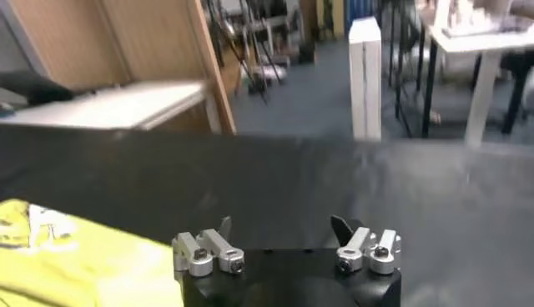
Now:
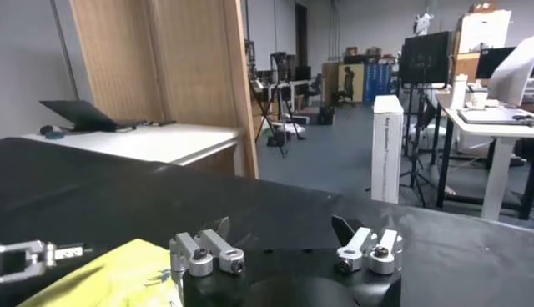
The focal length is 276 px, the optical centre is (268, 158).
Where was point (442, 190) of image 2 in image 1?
[427, 116]
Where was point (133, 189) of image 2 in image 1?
[88, 162]
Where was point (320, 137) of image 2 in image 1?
[302, 77]
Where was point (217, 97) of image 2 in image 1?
[179, 46]
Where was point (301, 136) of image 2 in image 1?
[282, 78]
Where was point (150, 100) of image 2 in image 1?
[110, 60]
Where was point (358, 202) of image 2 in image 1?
[331, 143]
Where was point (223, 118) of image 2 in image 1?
[188, 70]
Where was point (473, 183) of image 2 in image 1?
[457, 105]
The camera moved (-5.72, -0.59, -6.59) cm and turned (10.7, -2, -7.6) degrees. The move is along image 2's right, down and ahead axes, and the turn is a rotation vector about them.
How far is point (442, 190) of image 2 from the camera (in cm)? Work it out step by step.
Match in image 1: (427, 116)
Lens distortion: small
Without the rotation = (427, 116) rotated by (-10.7, 2, 7.6) degrees = (440, 190)
Disparity in x = 440 - 442 = -2 px, too small to triangulate
Estimated depth: about 201.3 cm
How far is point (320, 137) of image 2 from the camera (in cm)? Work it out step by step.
Match in image 1: (302, 77)
Lens distortion: small
Without the rotation = (302, 77) rotated by (-10.7, 2, 7.6) degrees = (317, 136)
Disparity in x = 317 - 320 = -3 px, too small to triangulate
Estimated depth: about 437.4 cm
